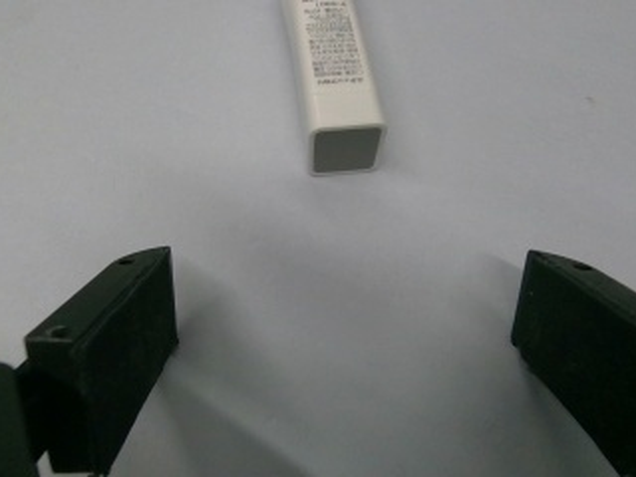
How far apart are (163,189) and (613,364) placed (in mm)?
107

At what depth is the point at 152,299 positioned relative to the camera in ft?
0.250

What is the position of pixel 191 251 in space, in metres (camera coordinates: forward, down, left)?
(0.110, 0.003, 0.033)

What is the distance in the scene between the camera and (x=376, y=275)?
0.356 feet

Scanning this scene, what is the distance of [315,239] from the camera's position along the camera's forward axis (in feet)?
0.370

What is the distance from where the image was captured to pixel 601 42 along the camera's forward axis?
0.153 m

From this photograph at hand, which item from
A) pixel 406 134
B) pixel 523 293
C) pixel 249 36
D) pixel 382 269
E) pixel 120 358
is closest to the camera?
pixel 120 358

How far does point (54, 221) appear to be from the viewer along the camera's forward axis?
0.113 m

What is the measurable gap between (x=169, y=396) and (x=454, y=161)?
0.097 metres

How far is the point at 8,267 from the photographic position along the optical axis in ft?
0.349

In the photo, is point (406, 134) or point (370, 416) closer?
point (370, 416)

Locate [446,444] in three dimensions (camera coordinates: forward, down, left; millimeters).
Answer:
(91, 43, -27)

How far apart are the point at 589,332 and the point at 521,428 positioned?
34 mm

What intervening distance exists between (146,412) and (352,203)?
0.234 feet

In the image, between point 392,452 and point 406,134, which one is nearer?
point 392,452

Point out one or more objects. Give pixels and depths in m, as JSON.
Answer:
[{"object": "white tube", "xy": [332, 76], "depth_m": 0.112}]

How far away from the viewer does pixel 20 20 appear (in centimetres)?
15.3

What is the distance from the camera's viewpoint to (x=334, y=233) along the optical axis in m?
0.113
